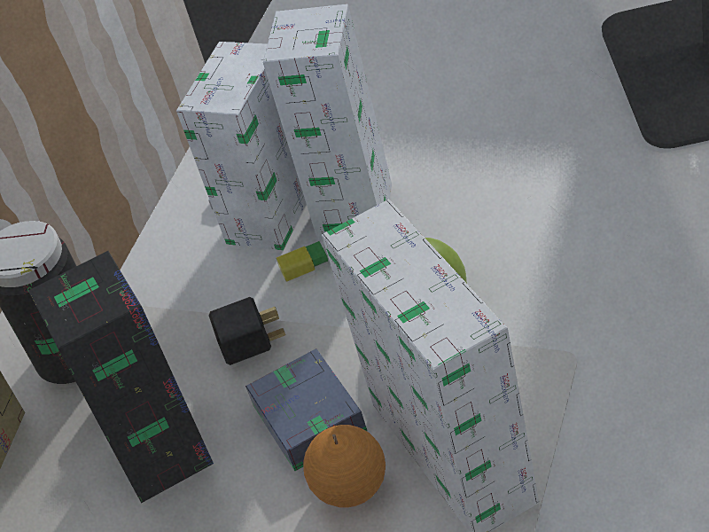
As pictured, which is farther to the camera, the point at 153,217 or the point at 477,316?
the point at 153,217

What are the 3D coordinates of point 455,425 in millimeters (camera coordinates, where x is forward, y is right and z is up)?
(945, 70, -110)

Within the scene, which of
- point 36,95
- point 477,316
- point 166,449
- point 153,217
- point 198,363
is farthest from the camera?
point 36,95

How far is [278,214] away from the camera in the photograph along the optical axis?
129.2cm

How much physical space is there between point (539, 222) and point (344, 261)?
0.338 meters

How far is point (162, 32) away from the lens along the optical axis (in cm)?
208.4

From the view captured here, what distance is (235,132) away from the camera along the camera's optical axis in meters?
1.210

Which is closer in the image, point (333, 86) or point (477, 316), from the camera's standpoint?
point (477, 316)

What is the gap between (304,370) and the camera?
3.800ft

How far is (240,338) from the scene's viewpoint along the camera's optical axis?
119.6 centimetres

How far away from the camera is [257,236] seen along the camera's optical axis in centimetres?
130.8

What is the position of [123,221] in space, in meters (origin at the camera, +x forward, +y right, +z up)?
(2.023, -0.342, 0.066)

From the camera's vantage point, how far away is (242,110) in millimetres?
1199

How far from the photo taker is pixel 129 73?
6.573 ft

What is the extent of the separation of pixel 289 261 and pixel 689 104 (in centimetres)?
41.8

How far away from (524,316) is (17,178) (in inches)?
32.66

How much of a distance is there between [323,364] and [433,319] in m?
0.249

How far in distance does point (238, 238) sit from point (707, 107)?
469mm

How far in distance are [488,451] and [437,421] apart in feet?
0.162

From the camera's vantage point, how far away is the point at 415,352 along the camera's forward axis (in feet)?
3.022

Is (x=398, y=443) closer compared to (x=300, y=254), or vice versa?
(x=398, y=443)

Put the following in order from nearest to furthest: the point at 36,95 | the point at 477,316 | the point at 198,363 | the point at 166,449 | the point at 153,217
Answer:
the point at 477,316 < the point at 166,449 < the point at 198,363 < the point at 153,217 < the point at 36,95

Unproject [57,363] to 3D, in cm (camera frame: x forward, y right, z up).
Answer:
(121.5, -26.4, -8.6)
